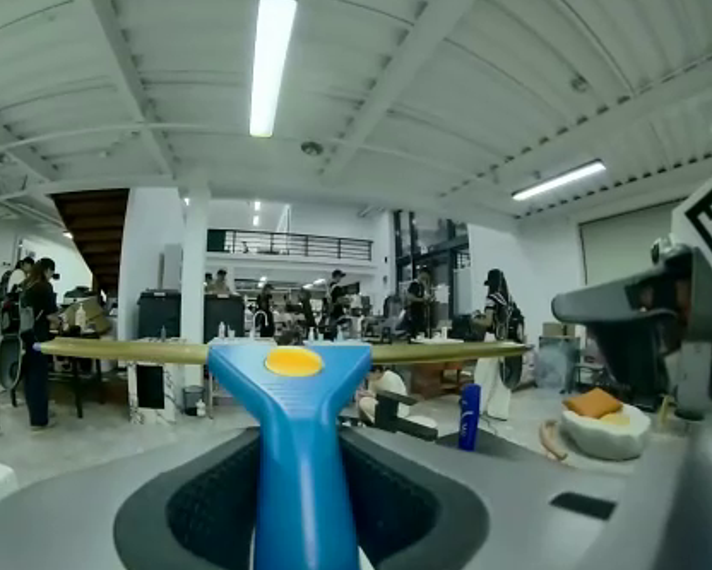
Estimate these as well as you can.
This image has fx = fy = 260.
Question: Depth of the surface at column 154, row 151 from the viewer in meters? Roughly is fine.
Answer: Approximately 1.9 m.

Question: In this picture, how far from the camera is the surface at column 122, row 267 in meters? Roughly is fine.
Answer: 2.2 m.

Question: Camera distance of the surface at column 160, row 160 in meters? Roughly is fine.
Answer: That's 2.0 m.

